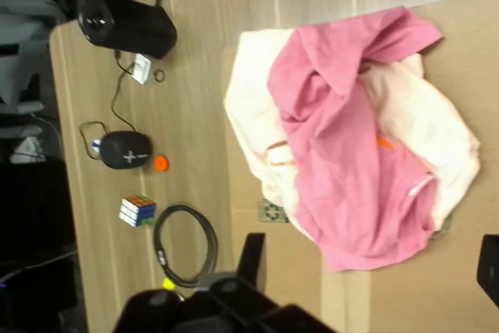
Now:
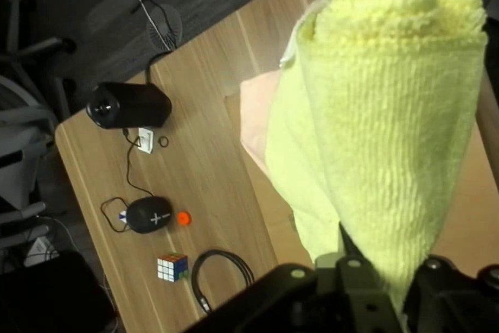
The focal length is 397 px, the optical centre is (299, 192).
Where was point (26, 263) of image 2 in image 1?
[12, 159]
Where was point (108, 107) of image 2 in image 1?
[102, 21]
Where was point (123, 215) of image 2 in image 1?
[97, 144]
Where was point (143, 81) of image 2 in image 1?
[152, 2]
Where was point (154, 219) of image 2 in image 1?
[128, 157]
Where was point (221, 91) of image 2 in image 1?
[233, 36]
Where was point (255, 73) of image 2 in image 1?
[272, 25]
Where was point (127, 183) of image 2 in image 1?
[111, 111]
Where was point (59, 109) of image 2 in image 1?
[75, 10]
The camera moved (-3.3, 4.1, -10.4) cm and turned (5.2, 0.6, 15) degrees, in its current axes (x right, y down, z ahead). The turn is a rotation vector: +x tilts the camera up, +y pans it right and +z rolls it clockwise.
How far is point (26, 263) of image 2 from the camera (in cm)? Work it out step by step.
Match in image 1: (12, 159)
Lens distortion: small
Without the rotation = (12, 159) rotated by (-5.2, -0.6, -15) degrees = (10, 271)
Parallax in x = 10 - 26 = -16 px
Pixels from centre = 10 - 299 = -289 px
Depth = (focal length × move right - pixels from centre × move ahead) / parallax = (397 × (-3.3) - (-289) × (-10.4)) / (-16) = (-1310.1 - 3005.6) / (-16) = -4315.7 / (-16) = 269.7 cm
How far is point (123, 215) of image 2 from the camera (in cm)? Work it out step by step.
Match in image 1: (97, 144)
Lens distortion: small
Without the rotation = (97, 144) rotated by (-5.2, -0.6, -15) degrees = (91, 234)
Parallax in x = 91 - 123 = -32 px
Pixels from centre = 91 - 299 = -208 px
Depth = (focal length × move right - pixels from centre × move ahead) / parallax = (397 × (-3.3) - (-208) × (-10.4)) / (-32) = (-1310.1 - 2163.2) / (-32) = -3473.3 / (-32) = 108.5 cm
